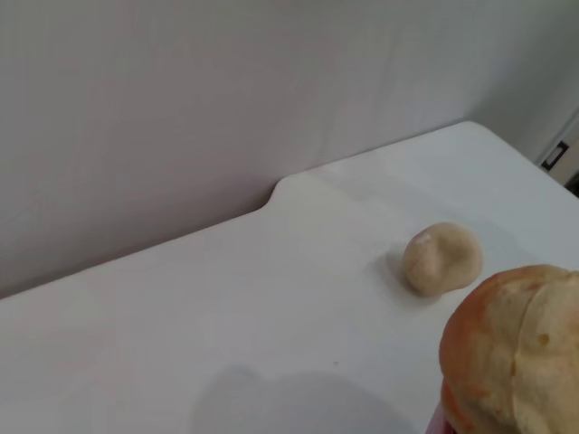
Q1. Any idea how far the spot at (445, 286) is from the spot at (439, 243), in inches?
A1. Best guess: 1.3 inches.

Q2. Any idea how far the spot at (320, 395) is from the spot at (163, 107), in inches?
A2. Best guess: 7.9 inches.

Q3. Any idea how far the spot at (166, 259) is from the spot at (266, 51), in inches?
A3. Best guess: 6.1 inches.

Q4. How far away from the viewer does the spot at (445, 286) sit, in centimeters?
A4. Depth: 42.8 centimeters.

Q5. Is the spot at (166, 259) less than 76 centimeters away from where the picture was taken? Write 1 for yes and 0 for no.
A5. 1

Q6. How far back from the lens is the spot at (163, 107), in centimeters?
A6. Estimated at 33.3 centimeters.

